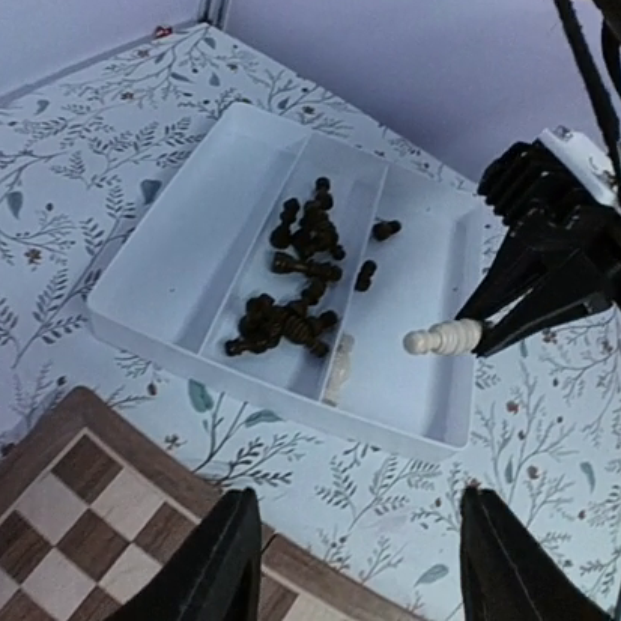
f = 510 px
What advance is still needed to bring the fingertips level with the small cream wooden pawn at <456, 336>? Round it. 14 centimetres
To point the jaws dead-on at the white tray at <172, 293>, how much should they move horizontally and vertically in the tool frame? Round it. Left by 14 centimetres, down by 9 centimetres
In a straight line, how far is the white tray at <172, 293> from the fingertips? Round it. 29 centimetres
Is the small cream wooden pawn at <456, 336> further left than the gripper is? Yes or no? No
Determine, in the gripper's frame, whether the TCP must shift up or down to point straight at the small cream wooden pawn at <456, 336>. Down
